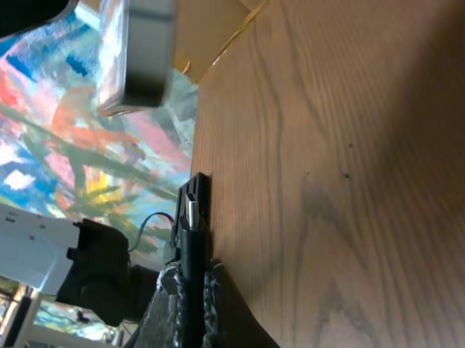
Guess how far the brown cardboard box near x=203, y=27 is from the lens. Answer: 69.8 cm from the camera.
